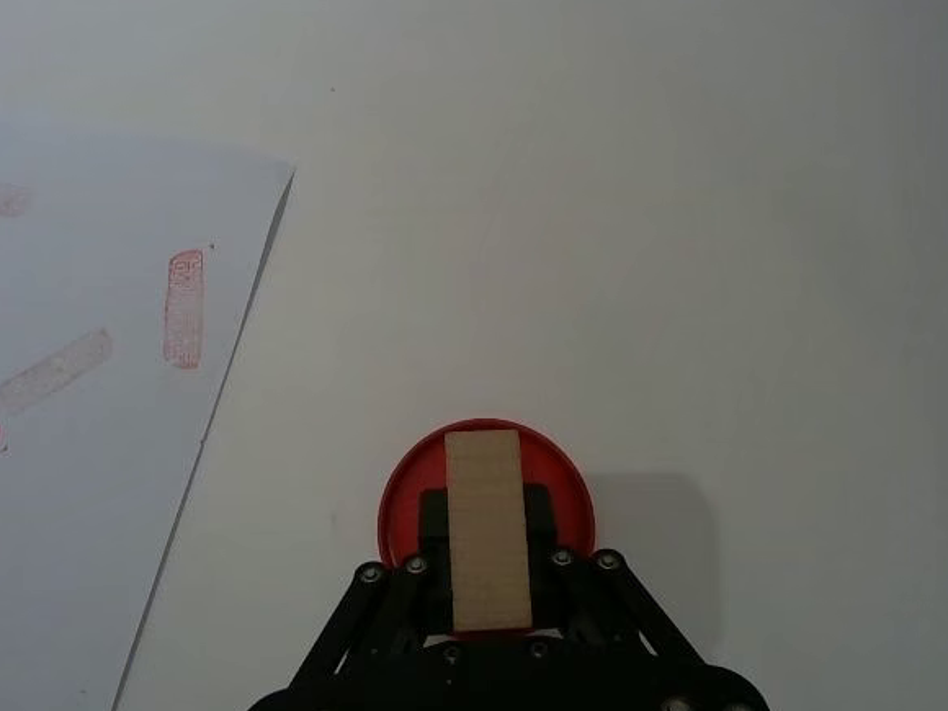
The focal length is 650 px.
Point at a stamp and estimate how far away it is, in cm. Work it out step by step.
Location: (183, 299)
Edges: (181, 368), (186, 251)
Apparent size = √((186 − 181)² + (368 − 251)²) = 117 px
Actual size ≈ 4.4 cm
Distance = focal length × actual size / apparent size = 650 × 4.4 / 117 = 24.4 cm
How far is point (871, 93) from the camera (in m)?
0.26
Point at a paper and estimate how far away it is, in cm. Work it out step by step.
Location: (103, 254)
Edges: (118, 138), (118, 684)
Apparent size = 684 − 138 = 546 px
Actual size ≈ 19.7 cm
Distance = focal length × actual size / apparent size = 650 × 19.7 / 546 = 23.5 cm
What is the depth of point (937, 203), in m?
0.25
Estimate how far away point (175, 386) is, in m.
0.23
